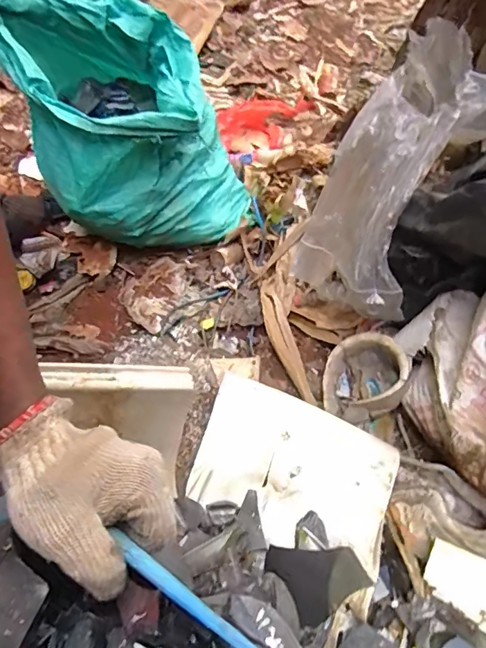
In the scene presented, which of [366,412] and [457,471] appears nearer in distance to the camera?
[457,471]

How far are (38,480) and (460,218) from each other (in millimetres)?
487

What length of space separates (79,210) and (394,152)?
527 millimetres

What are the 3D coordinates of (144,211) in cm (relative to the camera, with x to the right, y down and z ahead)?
(-17.8, -20.2, 86.0)

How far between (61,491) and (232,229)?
722mm

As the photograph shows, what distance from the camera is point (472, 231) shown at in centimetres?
52.3

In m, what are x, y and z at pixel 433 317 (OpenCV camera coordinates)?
(0.262, -0.009, 0.654)

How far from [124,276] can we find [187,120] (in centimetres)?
31.9

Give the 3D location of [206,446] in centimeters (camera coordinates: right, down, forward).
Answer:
(-5.0, 17.0, 64.8)

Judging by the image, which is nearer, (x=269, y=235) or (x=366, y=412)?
(x=366, y=412)

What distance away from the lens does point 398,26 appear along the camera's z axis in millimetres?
1597

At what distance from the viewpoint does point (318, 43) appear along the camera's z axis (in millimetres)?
1523

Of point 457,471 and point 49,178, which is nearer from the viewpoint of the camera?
point 457,471

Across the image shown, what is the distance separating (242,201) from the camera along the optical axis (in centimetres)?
97.0

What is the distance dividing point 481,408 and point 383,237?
251 millimetres

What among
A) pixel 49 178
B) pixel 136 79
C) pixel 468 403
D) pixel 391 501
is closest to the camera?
pixel 468 403

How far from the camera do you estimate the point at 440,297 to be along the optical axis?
2.139 ft

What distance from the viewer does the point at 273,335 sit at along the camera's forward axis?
80.7cm

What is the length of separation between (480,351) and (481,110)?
11.66 inches

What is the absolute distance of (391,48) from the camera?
1538 mm

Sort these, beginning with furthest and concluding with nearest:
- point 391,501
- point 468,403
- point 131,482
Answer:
point 391,501
point 468,403
point 131,482

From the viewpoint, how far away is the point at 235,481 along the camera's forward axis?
62.5 cm

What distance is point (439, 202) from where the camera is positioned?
0.558 metres
